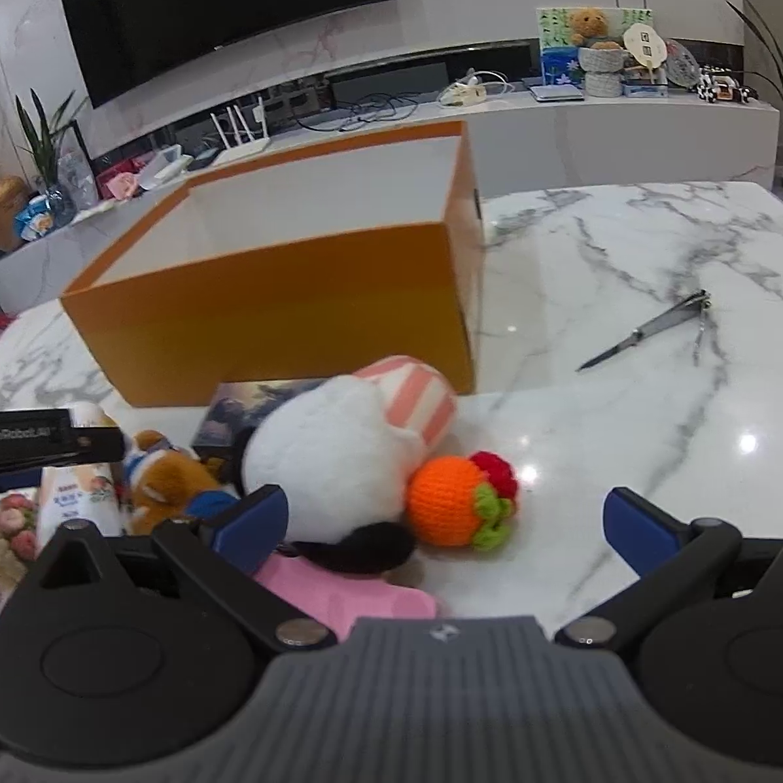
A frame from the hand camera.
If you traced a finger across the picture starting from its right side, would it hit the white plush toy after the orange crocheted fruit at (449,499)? yes
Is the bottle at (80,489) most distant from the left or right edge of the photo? right
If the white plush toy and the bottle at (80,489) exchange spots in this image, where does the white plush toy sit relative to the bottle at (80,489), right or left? left
